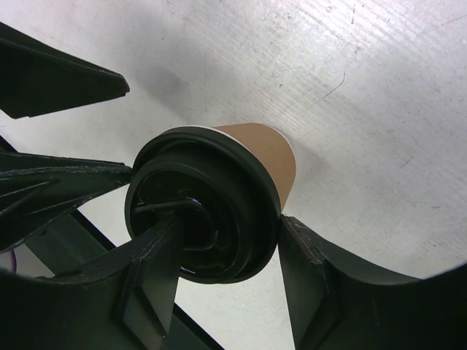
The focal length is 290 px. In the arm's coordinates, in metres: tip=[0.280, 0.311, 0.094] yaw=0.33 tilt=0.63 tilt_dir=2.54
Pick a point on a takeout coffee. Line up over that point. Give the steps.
Takeout coffee: pixel (265, 149)
Where the gripper would land: (226, 210)
Error right in the image ≈ 0.008 m
Error up in the image ≈ 0.023 m
Image right, in the arm's axes = (cos(yaw), sin(yaw)) = (cos(0.33), sin(0.33)) = (0.946, 0.324)
Image up, in the arm's axes = (-sin(yaw), cos(yaw)) = (-0.324, 0.946)
Move = error right · image right + error up · image up = 0.008 · (0.946, 0.324) + 0.023 · (-0.324, 0.946) = (0.000, 0.024) m
New position = tip + move = (0.280, 0.311) + (0.000, 0.024) = (0.280, 0.335) m
Length of the move = √(0.000² + 0.024²) = 0.024 m
Already lined up (within 0.02 m)? 0.024 ≥ 0.02, so no
